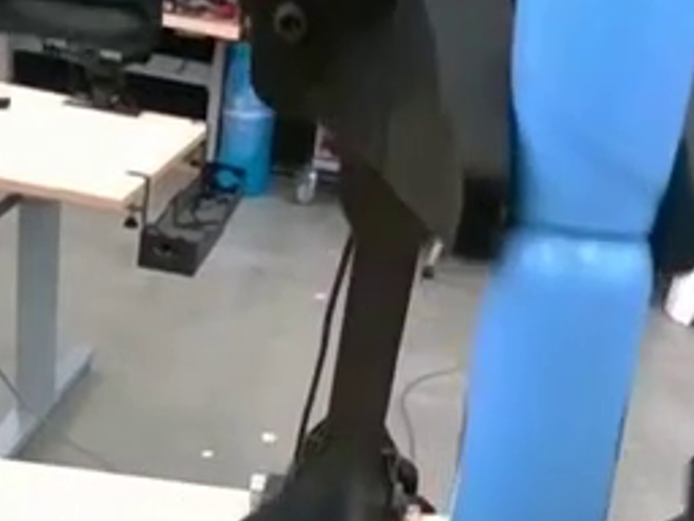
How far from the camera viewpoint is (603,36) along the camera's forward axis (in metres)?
0.079

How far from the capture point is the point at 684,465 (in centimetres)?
275.4

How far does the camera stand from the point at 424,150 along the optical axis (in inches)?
4.01

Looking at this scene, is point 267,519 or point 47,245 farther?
point 47,245

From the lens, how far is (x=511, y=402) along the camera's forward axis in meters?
0.088

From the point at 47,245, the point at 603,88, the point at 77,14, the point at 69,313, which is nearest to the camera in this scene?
the point at 603,88

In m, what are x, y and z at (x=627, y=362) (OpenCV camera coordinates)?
(0.028, 0.010, 0.086)

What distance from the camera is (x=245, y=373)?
293.1cm

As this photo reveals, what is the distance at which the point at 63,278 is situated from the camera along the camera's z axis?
3.354 metres

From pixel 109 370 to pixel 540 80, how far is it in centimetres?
285.1

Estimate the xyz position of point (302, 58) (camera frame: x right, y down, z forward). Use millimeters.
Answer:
(-6, -31, 143)

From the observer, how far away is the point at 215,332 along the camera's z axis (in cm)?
317.3

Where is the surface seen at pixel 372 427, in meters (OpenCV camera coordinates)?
(0.019, 0.116, 0.603)

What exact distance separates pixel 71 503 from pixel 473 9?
76.3 centimetres

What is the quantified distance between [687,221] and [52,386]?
2.552 meters

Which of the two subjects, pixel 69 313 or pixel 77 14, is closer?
pixel 77 14

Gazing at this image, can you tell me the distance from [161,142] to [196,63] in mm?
2484

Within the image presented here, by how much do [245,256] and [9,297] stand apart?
41.15 inches

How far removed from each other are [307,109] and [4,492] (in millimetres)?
732

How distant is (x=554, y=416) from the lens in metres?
0.086

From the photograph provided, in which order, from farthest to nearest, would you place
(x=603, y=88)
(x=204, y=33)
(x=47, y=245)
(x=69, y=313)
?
(x=204, y=33), (x=69, y=313), (x=47, y=245), (x=603, y=88)

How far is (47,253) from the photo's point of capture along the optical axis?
7.596 ft
